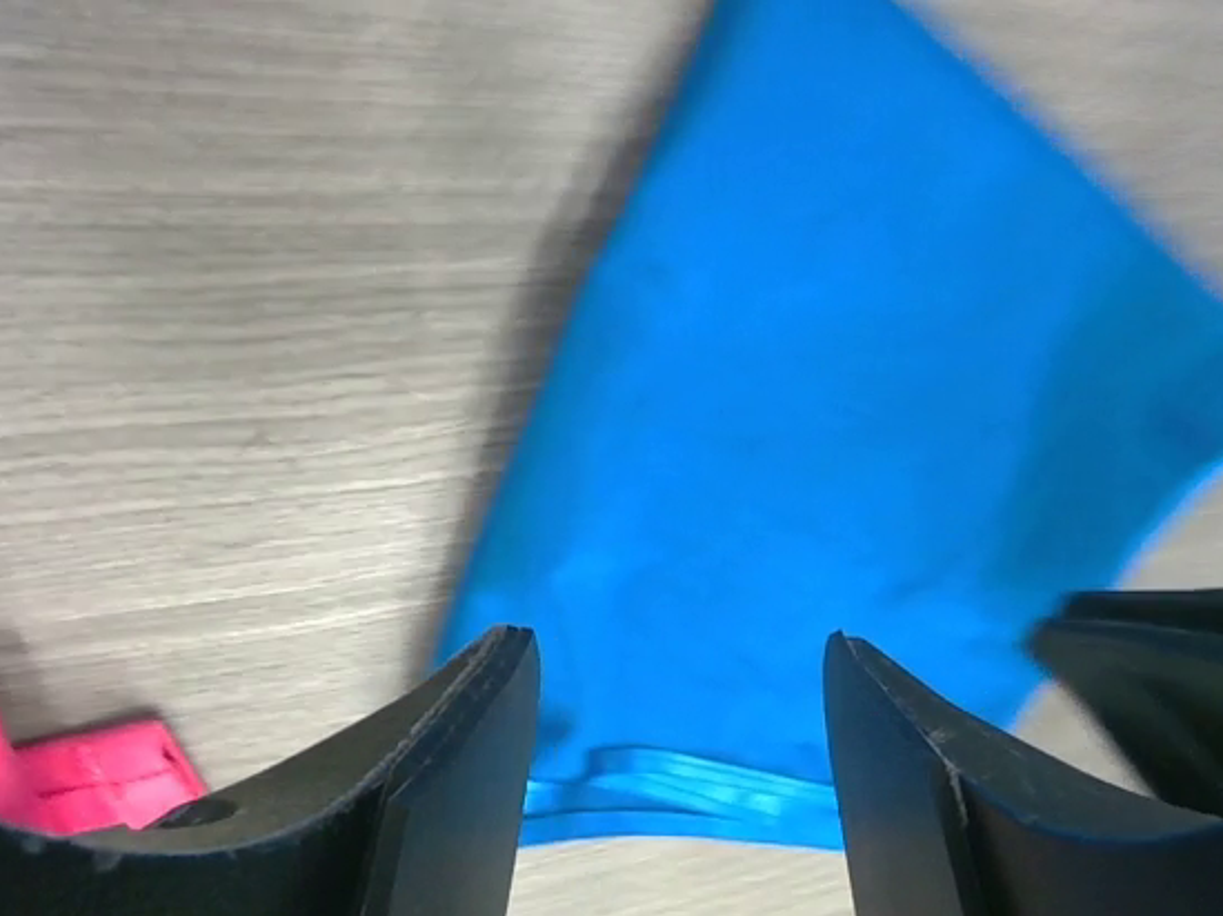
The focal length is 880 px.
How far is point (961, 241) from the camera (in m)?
0.241
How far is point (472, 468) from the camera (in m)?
0.221
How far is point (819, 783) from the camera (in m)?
0.324
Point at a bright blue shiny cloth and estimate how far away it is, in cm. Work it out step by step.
Pixel: (886, 387)
Edges: (545, 722), (1052, 147)
Apparent size = sqrt((1052 - 545)^2 + (722 - 147)^2) = 767 px
Physical size: about 22.1 cm
Distance = focal length * physical size / apparent size = 880 * 22.1 / 767 = 25.4 cm
